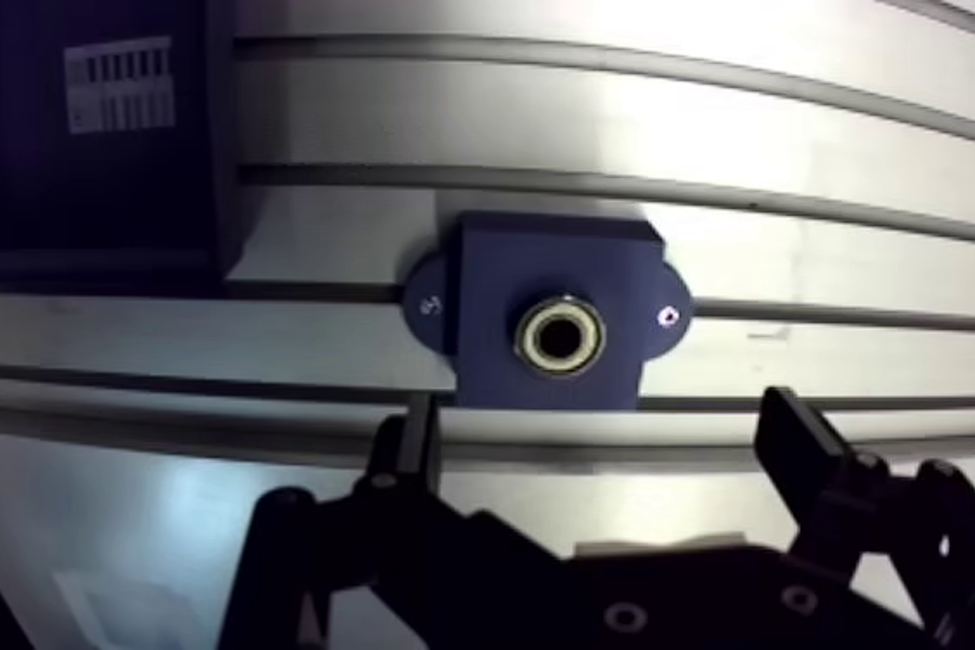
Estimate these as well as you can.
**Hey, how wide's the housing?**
7.7cm

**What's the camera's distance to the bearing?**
24.9cm

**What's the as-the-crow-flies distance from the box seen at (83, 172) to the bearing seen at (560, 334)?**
20.5cm

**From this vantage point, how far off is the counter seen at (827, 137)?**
24.1cm

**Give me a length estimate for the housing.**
11.8cm

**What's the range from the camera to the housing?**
25.5cm

